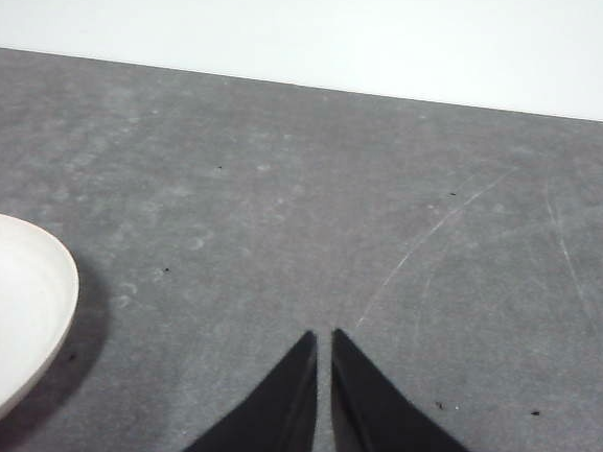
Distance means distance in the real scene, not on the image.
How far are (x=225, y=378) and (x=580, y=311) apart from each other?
0.248 metres

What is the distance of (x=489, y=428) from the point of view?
23.9 cm

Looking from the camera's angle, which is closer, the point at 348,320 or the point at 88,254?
the point at 348,320

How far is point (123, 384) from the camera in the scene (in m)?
0.244

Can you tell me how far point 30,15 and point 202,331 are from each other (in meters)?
0.610

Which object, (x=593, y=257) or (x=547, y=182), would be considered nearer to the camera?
(x=593, y=257)

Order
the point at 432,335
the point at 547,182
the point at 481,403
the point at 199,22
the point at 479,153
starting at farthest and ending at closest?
the point at 199,22
the point at 479,153
the point at 547,182
the point at 432,335
the point at 481,403

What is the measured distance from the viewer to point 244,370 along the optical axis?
25.7 cm

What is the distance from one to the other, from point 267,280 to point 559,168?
0.399m

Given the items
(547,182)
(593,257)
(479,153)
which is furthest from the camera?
(479,153)

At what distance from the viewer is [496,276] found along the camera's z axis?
0.350 meters

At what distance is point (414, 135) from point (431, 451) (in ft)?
1.770

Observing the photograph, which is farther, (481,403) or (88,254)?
(88,254)

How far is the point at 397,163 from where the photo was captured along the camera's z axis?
50.2 centimetres

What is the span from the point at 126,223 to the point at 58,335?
0.136 m

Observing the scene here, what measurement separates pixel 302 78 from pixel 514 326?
0.497 m

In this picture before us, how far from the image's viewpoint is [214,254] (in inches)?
13.39

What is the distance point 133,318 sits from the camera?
0.282 m

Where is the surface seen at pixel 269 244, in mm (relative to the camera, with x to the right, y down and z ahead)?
(-24, 14, 356)

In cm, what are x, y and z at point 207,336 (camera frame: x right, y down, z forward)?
(-5.4, 6.4, 27.6)

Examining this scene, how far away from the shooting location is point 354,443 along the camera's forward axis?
88mm

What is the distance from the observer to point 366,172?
0.477 m

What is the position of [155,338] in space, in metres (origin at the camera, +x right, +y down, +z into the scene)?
(-0.083, 0.064, 0.271)
